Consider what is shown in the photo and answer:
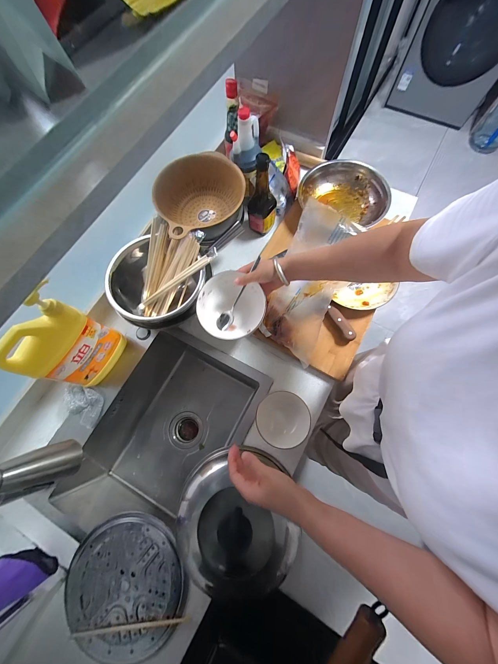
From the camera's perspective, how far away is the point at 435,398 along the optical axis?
0.685ft

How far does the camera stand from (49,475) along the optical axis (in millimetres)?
311

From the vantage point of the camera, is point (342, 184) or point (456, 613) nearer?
point (456, 613)

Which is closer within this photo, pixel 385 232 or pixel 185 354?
pixel 385 232

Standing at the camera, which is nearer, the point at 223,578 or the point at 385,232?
the point at 385,232

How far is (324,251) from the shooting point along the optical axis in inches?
16.22

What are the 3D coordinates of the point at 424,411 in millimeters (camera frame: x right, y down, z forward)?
(163, 74, 218)

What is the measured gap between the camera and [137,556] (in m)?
0.475

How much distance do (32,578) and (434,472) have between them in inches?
26.39

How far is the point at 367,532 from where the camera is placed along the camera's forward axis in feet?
0.931

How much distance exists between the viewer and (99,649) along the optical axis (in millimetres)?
431

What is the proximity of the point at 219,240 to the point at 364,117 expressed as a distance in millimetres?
1985

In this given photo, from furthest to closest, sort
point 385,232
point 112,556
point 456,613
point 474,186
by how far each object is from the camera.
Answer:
point 474,186 → point 112,556 → point 385,232 → point 456,613

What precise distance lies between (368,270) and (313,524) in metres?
0.378

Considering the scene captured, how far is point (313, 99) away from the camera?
66.2cm

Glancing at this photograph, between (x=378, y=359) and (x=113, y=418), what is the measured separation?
2.471 ft

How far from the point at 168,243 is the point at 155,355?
35.9cm

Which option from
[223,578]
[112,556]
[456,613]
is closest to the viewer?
[456,613]

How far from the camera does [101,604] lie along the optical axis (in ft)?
1.487

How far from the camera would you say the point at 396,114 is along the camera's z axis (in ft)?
5.410

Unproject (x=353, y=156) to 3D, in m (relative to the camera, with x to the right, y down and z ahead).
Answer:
(0.784, -1.319, 1.794)

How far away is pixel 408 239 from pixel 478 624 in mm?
425

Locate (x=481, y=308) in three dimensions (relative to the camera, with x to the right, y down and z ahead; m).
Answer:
(0.186, -0.018, 0.189)
